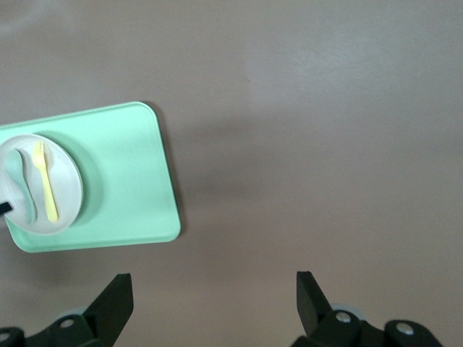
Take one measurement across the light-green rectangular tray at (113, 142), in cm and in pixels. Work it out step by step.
Actual size ≈ 26.9 cm
Edge pixels: (73, 113), (97, 246)
Size in the image = sqrt((97 - 73)^2 + (246 - 113)^2) = 135 px
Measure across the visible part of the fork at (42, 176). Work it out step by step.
Actual size ≈ 16.1 cm
Edge pixels: (36, 142), (51, 221)
Size in the image = sqrt((51 - 36)^2 + (221 - 142)^2) = 80 px
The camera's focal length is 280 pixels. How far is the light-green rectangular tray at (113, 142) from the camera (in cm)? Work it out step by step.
Depth = focal length * actual size / size in the image = 280 * 26.9 / 135 = 55.8 cm
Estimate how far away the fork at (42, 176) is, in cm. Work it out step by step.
Depth = focal length * actual size / size in the image = 280 * 16.1 / 80 = 56.4 cm
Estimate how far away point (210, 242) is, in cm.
54.0
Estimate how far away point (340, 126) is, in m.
0.45
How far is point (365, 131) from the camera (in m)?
0.45
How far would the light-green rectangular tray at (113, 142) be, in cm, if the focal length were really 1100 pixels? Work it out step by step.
Depth = focal length * actual size / size in the image = 1100 * 26.9 / 135 = 219.2 cm
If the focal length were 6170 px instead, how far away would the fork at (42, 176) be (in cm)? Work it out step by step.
Depth = focal length * actual size / size in the image = 6170 * 16.1 / 80 = 1241.7 cm
